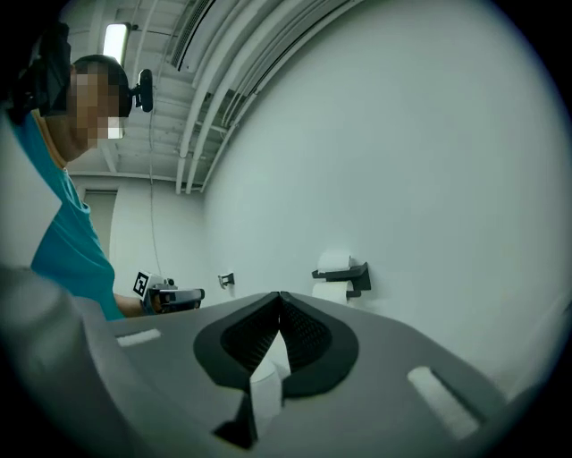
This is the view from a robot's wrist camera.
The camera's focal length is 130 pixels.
[request] Distance of pixel column 372, row 275 from the lens in millimetres? No need to be exact. Just the number.
[reply] 396
[request] What's the depth of pixel column 196, row 179 in this frame in millimetres? No need to be exact. Just the number.
[reply] 1993
[request] Looking at this photo, what's the depth of pixel column 245, row 159 in millimetres? No need to be exact. Just the number.
[reply] 1069
[request] How far is pixel column 279, row 250 from where the picture was taken in millimetres? No need to be exact. Just the number.
[reply] 730
[request] Distance from camera to the holder at column 345, row 276: does it exceed 300 mm? Write 1 for yes and 0 for no.
[reply] 1
[request] Could you tell me how far apart pixel column 279, row 250 and pixel column 178, row 190 really are in millimetres? No need to be exact. Just the number.
[reply] 2248
[request] Pixel column 178, row 190 is it farther from camera than pixel column 188, row 143? Write 1 for yes and 0 for no.
[reply] 1
